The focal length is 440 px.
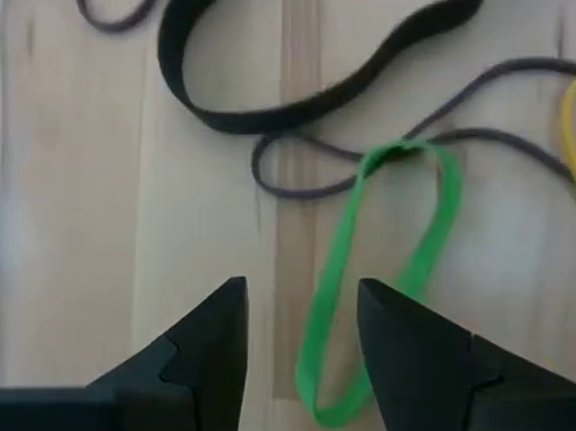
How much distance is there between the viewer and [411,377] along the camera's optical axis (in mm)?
77

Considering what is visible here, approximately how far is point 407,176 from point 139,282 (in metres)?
0.085

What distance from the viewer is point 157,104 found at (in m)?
0.138

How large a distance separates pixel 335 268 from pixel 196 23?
0.289 ft

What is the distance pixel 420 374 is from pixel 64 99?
0.136 meters

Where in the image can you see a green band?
(376, 278)

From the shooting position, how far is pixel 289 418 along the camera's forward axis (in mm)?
121

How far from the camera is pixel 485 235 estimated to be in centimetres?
11.8

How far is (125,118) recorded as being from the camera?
139 millimetres

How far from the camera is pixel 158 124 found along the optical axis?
0.137 meters

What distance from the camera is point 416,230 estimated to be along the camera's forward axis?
0.121 metres

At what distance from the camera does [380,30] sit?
0.129 m

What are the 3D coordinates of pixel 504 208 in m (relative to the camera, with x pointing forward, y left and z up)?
(0.118, -0.057, 0.002)

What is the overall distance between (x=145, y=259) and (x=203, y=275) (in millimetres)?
20

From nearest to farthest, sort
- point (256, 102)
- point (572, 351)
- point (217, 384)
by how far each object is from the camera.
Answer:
point (217, 384) → point (572, 351) → point (256, 102)

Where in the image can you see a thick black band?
(285, 117)

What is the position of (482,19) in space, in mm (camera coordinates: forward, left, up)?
(125, -54, 54)

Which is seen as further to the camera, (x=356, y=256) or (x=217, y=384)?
(x=356, y=256)

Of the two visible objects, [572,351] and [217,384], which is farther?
[572,351]
